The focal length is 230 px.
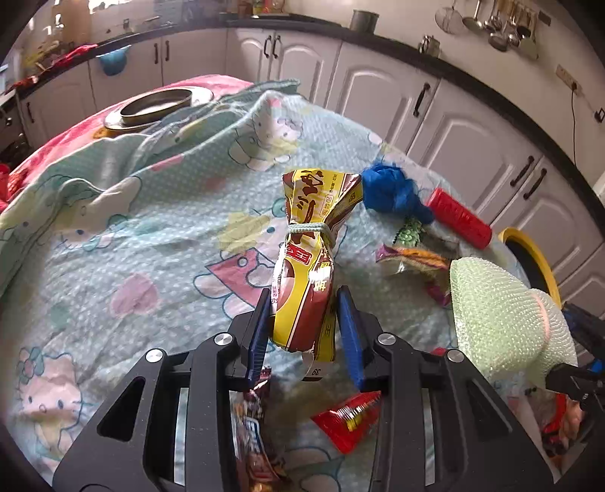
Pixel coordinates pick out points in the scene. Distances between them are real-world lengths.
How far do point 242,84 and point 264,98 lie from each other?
0.177m

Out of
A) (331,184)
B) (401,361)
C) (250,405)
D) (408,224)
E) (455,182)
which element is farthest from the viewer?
(455,182)

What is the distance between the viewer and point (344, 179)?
0.144 metres

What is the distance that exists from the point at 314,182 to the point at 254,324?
3.81 inches

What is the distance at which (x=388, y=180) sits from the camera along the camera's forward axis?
20.4cm

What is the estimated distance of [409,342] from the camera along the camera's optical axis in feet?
0.464

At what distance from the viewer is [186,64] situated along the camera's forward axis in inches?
35.83

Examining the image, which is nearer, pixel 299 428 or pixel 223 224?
pixel 299 428

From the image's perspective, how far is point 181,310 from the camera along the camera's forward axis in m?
0.123

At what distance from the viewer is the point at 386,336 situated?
7.9 cm

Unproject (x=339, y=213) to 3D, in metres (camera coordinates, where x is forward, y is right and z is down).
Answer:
(0.140, 0.023, -0.017)

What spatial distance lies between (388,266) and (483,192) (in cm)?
68.2

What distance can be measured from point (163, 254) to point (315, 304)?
111 mm

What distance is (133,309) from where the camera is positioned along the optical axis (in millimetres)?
113

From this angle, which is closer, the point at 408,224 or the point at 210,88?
the point at 408,224

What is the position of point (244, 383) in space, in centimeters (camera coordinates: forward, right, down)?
(6.5, -1.9, 4.7)

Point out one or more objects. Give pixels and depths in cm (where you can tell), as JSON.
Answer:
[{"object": "red packet", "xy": [350, 420], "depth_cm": 9.1}, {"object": "cloth-covered table", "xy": [151, 246], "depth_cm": 14.3}, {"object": "metal dish", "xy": [157, 106]}, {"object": "dark wrapper", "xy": [257, 435], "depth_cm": 8.1}]

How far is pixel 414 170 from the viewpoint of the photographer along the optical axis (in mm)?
279
